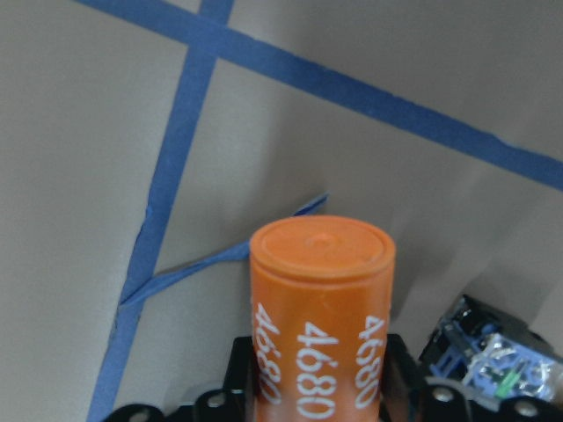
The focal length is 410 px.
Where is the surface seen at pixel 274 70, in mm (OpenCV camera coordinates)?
(-3, -49, 142)

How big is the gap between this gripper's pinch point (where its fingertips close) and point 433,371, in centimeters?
5.1

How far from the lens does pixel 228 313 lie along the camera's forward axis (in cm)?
17.4

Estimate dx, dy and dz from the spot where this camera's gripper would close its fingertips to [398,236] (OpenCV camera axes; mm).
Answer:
(34, -48, 4)

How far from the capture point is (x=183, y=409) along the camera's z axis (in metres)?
0.109

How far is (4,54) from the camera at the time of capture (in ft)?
0.451

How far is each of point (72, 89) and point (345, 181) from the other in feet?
0.338

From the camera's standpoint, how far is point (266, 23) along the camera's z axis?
0.448ft

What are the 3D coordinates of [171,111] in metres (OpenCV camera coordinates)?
(-0.040, -0.036, 0.145)

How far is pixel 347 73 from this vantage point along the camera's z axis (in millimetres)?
143

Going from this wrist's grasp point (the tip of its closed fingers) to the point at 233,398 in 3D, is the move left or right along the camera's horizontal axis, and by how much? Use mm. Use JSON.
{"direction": "left", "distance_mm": 26}

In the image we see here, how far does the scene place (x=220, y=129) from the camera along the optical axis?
14.8 centimetres

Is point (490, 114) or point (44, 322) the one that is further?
point (44, 322)

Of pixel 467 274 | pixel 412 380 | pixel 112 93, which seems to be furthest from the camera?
pixel 467 274

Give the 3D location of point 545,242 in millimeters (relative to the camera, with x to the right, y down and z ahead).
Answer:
(107, 12, 167)

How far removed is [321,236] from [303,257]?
1.5cm

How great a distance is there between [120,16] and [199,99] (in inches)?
1.42

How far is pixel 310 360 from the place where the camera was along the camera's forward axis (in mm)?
123

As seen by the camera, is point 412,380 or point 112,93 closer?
point 412,380

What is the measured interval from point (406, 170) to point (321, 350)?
0.246 feet

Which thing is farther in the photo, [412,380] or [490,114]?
[490,114]

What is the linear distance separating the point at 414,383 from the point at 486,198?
0.080 m

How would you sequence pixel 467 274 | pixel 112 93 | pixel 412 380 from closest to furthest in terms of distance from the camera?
pixel 412 380 < pixel 112 93 < pixel 467 274

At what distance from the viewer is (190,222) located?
16.0 cm

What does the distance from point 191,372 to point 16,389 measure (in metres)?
0.081

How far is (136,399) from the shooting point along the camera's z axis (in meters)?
0.188

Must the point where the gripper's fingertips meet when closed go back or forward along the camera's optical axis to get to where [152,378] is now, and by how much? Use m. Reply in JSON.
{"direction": "forward", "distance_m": 0.024}
